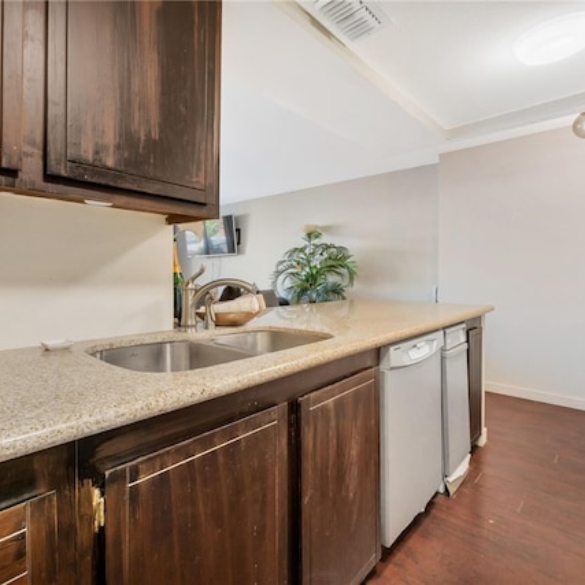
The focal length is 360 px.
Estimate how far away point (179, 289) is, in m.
1.562
